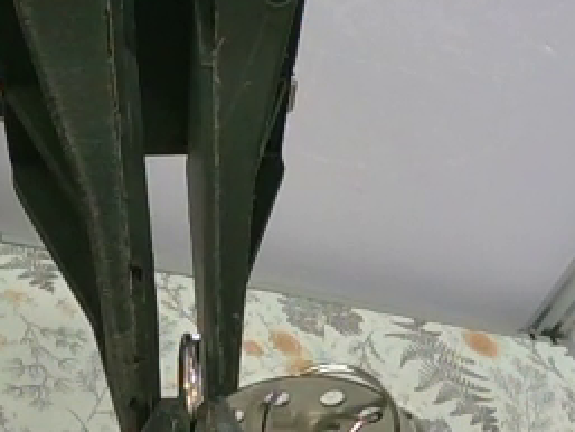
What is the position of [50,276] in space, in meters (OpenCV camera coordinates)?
(-0.201, 0.051, 0.726)

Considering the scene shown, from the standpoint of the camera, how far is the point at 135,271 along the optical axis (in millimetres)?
151

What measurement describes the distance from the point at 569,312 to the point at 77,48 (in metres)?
0.95

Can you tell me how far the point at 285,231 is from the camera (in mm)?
892

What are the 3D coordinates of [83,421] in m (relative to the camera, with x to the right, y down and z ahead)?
(-0.146, 0.147, 0.607)

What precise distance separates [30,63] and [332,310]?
0.70 metres

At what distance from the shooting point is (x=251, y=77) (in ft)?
0.51

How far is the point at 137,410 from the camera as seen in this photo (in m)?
0.15

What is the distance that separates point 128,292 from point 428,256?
0.82 m

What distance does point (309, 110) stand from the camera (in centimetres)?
82.1

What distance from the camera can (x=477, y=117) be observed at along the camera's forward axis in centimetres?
86.6

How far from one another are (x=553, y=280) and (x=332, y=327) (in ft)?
1.03

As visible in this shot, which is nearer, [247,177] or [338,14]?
[247,177]

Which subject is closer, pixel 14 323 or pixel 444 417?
pixel 14 323

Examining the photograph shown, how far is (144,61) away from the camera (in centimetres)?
17.7

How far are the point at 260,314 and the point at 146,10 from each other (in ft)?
2.12

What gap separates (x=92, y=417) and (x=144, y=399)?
489 millimetres

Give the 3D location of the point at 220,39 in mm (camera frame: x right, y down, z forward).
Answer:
(-12, -30, 153)

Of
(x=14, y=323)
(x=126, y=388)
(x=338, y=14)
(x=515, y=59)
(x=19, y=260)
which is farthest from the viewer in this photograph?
(x=515, y=59)

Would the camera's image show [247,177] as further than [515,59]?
No

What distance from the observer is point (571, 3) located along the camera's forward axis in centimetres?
81.9

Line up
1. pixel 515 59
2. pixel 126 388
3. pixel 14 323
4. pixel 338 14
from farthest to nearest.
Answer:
pixel 515 59 → pixel 338 14 → pixel 14 323 → pixel 126 388

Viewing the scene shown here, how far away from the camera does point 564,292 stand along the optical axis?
3.333ft
